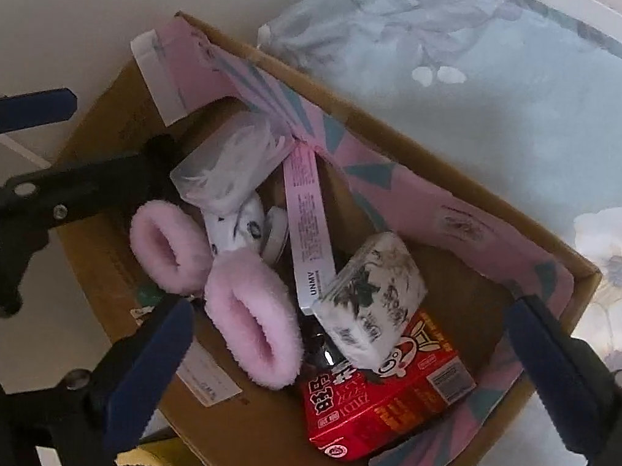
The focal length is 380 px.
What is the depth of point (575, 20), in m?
0.249
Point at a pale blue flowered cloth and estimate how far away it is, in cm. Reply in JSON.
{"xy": [563, 141], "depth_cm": 22.6}
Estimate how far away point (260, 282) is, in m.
0.175
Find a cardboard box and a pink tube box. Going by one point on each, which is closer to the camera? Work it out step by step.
Cardboard box: at (121, 135), depth ~ 24.5 cm
Pink tube box: at (308, 227), depth ~ 20.3 cm
Compare the depths: 20.3 < 24.5
Answer: pink tube box
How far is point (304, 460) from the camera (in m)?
0.144
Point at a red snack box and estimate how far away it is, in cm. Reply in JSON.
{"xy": [385, 393], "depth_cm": 15.2}
